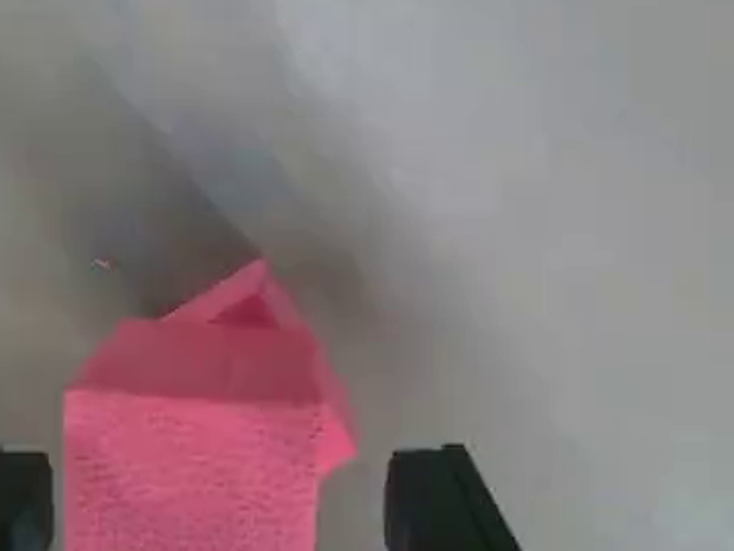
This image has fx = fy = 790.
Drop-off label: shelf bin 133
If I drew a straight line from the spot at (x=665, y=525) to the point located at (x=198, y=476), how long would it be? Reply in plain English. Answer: In the real scene, the spot at (x=665, y=525) and the point located at (x=198, y=476) are separated by 22.4 centimeters, point to point.
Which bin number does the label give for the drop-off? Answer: Bin 133
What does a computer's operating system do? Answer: It manages the computer's hardware and lets other programs run.
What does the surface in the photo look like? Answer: It is a plain, smooth-looking grey surface with soft shadows on it.
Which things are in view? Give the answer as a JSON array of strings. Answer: ["pink angular item with a textured face", "two dark gripper fingers", "grey surface"]
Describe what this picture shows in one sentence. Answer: A blurry close-up shows something pink with a textured face and angular edges between two dark gripper fingers, over a grey surface.
